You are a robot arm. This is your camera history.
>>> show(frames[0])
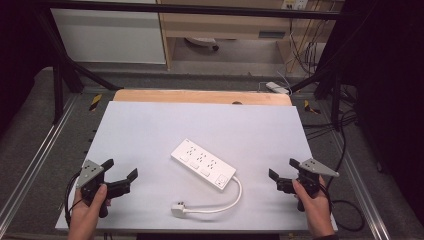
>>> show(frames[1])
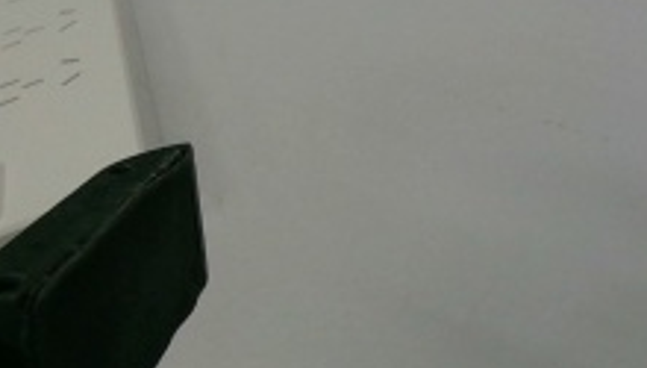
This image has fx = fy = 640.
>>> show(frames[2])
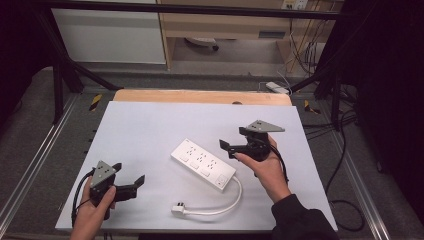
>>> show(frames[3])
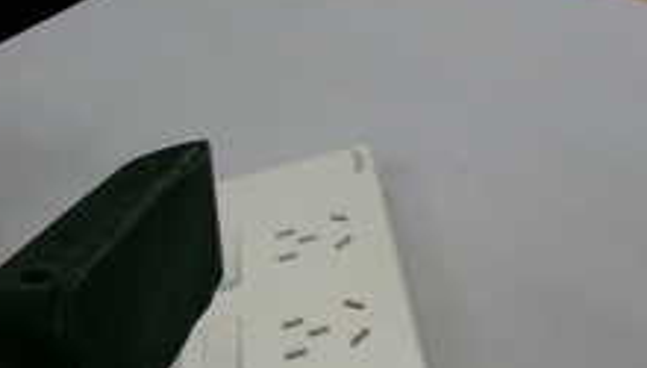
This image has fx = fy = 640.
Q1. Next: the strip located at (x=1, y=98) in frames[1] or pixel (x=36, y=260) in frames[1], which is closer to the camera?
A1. Pixel (x=36, y=260) in frames[1].

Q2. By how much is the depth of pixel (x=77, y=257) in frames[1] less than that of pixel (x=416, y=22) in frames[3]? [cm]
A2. 33.2 cm.

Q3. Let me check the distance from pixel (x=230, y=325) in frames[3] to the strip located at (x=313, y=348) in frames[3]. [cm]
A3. ~3.5 cm.

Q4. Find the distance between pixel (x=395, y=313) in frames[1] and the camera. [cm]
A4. ~17.5 cm.

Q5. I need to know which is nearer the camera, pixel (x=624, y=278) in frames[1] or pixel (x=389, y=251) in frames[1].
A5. Pixel (x=624, y=278) in frames[1].

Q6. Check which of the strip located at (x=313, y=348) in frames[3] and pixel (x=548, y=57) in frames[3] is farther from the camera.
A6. Pixel (x=548, y=57) in frames[3].

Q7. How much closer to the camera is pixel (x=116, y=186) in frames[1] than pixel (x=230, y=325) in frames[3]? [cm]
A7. 16.5 cm.

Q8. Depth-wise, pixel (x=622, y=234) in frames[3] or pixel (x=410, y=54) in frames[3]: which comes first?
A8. Pixel (x=622, y=234) in frames[3].

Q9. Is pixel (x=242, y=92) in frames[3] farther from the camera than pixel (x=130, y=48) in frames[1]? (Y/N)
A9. Y.

